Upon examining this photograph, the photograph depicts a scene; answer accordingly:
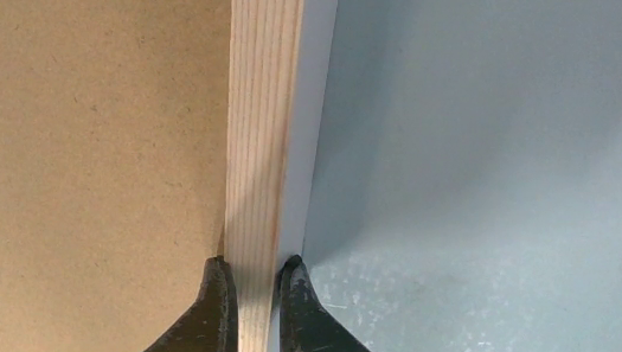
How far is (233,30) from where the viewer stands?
0.356ft

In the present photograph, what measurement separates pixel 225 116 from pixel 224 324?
0.182 ft

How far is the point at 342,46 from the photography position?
0.384ft

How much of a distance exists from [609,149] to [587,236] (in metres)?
0.02

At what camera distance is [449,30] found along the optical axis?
10.8 centimetres

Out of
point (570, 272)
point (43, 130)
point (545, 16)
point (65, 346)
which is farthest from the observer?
point (65, 346)

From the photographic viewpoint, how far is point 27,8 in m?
0.14

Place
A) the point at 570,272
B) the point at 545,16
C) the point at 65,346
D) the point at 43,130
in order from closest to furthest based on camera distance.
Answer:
the point at 545,16 → the point at 570,272 → the point at 43,130 → the point at 65,346

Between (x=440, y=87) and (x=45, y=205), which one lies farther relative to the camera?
(x=45, y=205)

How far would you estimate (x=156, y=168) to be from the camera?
0.14 meters

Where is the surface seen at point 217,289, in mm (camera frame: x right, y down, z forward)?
(-21, 26, 112)

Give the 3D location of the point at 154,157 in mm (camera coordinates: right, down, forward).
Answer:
(-45, -5, 144)

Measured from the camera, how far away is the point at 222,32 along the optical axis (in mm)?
119

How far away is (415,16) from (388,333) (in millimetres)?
89

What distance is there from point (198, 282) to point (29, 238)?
7.9 centimetres

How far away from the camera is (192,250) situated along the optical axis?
155 millimetres

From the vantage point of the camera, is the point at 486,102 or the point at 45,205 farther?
the point at 45,205

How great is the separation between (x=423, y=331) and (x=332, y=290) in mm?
28

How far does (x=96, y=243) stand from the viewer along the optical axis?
17.1cm

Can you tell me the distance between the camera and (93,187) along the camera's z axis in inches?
6.28

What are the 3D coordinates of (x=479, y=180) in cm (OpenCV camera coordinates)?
(3.8, 0.1, 12.0)

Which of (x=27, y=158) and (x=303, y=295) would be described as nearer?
(x=303, y=295)

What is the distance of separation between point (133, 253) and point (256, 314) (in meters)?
0.08
